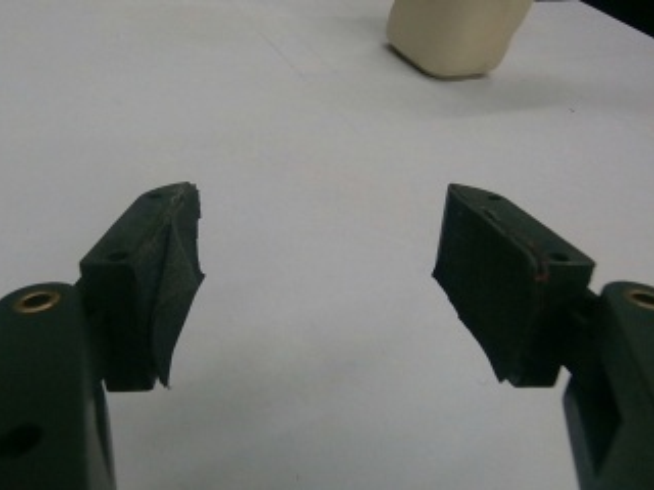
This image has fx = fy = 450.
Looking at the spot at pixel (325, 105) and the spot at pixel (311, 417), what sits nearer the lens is the spot at pixel (311, 417).
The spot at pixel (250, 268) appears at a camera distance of 18.0 cm.
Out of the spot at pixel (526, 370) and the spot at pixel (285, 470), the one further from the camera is the spot at pixel (285, 470).
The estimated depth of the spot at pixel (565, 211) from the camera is 26.2 cm.
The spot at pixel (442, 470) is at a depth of 14.1 cm.
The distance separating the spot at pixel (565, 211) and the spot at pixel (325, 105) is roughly 15.7 cm.
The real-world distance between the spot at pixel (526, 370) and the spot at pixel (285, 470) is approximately 7.8 cm.
